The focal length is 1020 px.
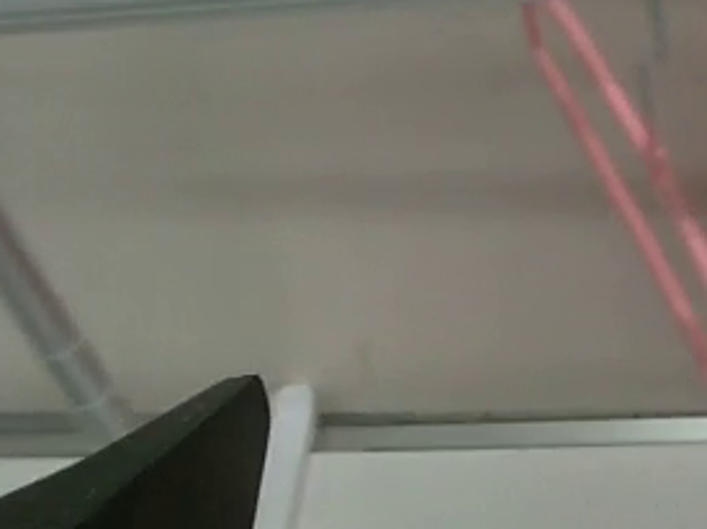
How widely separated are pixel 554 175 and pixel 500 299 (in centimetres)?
11.4

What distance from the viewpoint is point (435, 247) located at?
2.160 feet

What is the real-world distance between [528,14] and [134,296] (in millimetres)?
394

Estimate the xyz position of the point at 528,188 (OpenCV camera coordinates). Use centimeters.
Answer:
(10.6, -4.6, 60.6)

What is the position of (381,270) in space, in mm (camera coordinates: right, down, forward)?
(21, 4, 683)

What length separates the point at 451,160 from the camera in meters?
0.606

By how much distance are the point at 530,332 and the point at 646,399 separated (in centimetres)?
10.4

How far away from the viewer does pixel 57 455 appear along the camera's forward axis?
82.6 cm

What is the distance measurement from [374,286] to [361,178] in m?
0.094

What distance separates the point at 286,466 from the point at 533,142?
0.282 m

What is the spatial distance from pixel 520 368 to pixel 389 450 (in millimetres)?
111

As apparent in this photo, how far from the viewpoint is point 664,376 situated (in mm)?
695

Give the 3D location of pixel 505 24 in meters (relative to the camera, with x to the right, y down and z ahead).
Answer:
(0.081, -0.127, 0.533)

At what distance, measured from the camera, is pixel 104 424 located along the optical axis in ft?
1.648

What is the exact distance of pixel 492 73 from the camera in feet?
1.820

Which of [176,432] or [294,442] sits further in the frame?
[294,442]

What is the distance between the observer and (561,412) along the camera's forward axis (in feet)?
2.443

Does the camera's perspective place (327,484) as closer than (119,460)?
No

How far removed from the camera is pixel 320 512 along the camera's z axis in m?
0.717

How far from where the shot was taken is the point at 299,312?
73.0 cm
